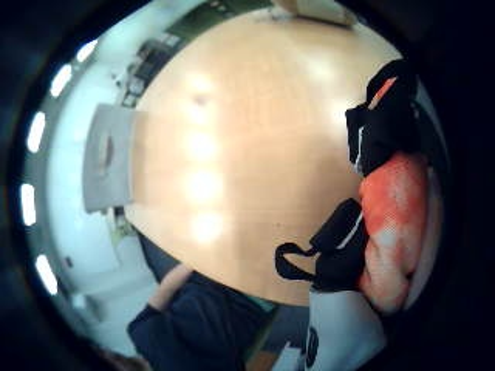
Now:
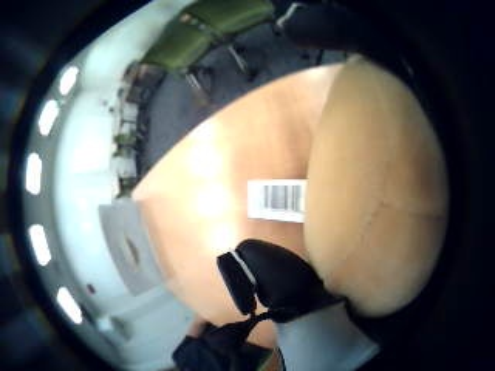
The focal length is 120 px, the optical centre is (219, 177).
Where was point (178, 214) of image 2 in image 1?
[181, 74]
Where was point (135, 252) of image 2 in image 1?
[110, 153]
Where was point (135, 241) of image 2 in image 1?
[115, 142]
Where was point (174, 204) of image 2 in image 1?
[178, 71]
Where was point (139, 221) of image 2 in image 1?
[129, 126]
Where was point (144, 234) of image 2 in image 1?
[128, 139]
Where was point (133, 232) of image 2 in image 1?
[118, 133]
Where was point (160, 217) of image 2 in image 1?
[155, 101]
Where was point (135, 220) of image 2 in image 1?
[125, 123]
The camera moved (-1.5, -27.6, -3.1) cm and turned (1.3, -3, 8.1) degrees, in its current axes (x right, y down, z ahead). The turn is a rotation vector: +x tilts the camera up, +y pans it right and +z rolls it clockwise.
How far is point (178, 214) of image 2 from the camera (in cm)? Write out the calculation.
In image 1: (181, 74)
Lens distortion: too large to triangulate
Depth ≈ 23.5 cm
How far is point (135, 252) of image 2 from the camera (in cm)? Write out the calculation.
In image 1: (110, 153)
Lens distortion: too large to triangulate
Depth ≈ 31.5 cm
